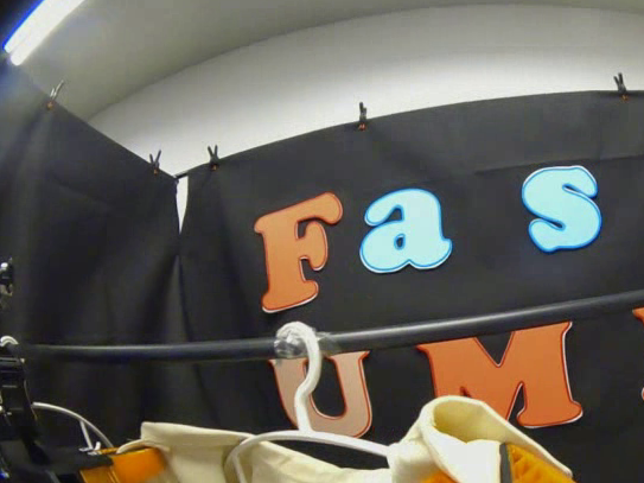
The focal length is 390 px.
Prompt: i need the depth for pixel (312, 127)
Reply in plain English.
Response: Measured from the camera, pixel (312, 127) is 136.6 cm away.

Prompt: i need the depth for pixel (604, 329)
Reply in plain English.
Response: Measured from the camera, pixel (604, 329) is 65.2 cm away.

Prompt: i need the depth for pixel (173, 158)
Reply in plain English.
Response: Measured from the camera, pixel (173, 158) is 155.1 cm away.

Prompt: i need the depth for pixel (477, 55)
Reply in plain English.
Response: Measured from the camera, pixel (477, 55) is 133.6 cm away.

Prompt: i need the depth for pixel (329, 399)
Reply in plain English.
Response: Measured from the camera, pixel (329, 399) is 88.0 cm away.

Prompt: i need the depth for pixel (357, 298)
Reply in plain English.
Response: Measured from the camera, pixel (357, 298) is 94.1 cm away.

